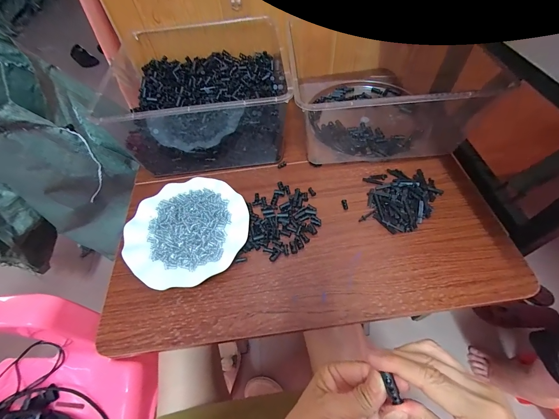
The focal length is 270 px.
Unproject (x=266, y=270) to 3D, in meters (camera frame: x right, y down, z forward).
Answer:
(-0.018, 0.086, 0.382)

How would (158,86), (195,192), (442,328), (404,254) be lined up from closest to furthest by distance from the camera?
(404,254) → (195,192) → (158,86) → (442,328)

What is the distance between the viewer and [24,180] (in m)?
0.523

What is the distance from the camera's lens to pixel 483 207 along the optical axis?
1.366 ft

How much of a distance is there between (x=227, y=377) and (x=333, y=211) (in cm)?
55.7

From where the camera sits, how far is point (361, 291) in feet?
1.188

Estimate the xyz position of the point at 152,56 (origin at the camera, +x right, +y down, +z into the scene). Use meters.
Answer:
(-0.262, -0.315, 0.555)

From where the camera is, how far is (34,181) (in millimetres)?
519

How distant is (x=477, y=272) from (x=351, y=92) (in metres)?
0.426

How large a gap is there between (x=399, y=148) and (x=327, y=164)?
135 mm

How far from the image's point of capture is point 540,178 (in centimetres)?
41.8

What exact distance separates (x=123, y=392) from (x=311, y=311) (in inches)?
16.20

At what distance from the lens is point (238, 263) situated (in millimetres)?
388

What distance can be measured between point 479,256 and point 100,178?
64.5cm

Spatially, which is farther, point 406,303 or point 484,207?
point 484,207

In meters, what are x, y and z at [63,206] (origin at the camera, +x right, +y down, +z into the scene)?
(-0.463, -0.006, 0.576)

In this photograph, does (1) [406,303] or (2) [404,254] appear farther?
(2) [404,254]

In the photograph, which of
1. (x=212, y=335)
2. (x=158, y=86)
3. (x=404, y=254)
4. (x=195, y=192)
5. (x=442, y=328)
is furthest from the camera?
(x=442, y=328)

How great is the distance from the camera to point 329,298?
1.174 ft

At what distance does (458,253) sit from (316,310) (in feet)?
0.714

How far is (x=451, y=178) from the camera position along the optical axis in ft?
1.473

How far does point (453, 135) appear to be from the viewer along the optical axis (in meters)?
0.500
